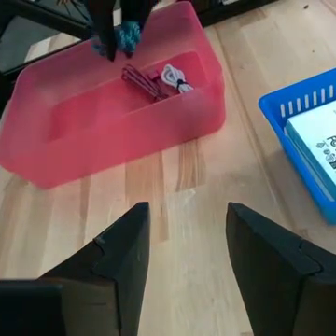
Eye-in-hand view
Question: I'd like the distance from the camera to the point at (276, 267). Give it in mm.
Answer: Depth: 70 millimeters.

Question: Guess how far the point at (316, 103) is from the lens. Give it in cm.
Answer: About 25.6 centimeters from the camera.

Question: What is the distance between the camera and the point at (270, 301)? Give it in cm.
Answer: 7.3 centimeters.

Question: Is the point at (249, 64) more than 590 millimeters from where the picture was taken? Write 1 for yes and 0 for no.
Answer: 0

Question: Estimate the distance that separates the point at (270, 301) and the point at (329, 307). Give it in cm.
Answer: Best guess: 2.3 centimeters.

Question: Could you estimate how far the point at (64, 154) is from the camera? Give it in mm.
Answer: I'd estimate 311 millimeters.

